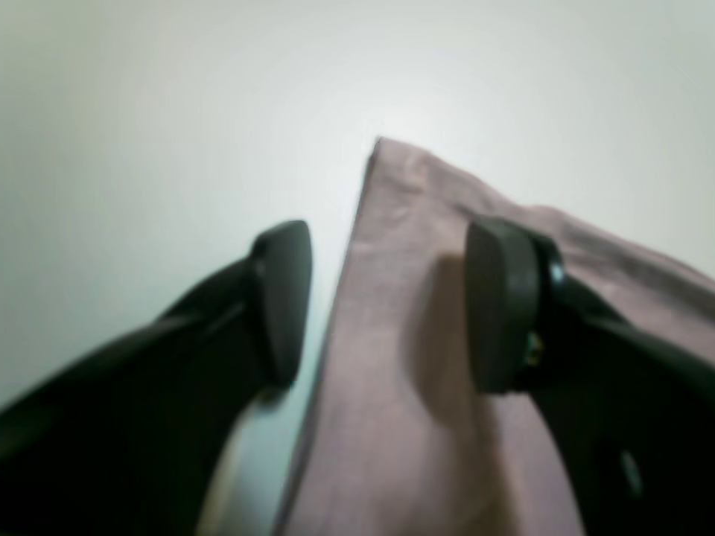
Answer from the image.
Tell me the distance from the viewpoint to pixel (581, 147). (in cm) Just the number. 13.5
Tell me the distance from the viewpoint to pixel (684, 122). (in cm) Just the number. 14.1
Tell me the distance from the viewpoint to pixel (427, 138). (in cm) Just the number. 13.0
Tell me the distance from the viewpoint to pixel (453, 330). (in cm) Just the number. 12.0
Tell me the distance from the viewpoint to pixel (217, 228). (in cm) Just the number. 12.0
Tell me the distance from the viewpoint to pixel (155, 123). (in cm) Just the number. 12.3
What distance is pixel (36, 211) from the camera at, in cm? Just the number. 11.7
